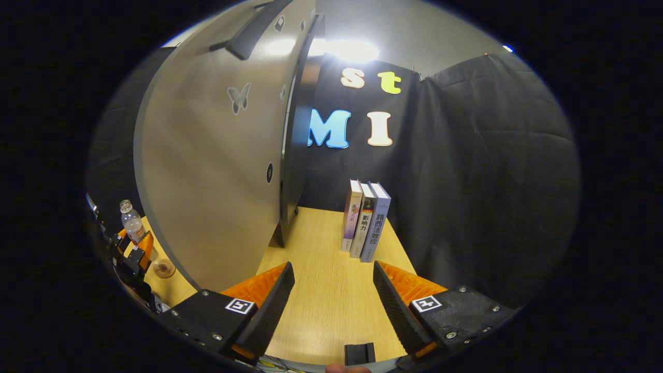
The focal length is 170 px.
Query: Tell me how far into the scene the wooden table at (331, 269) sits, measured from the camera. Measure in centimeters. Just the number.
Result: 44.8
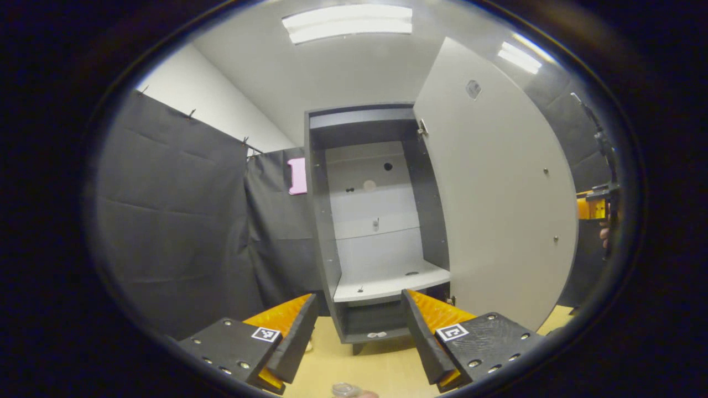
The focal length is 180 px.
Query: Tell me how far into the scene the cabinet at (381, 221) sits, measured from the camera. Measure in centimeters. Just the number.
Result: 72.8
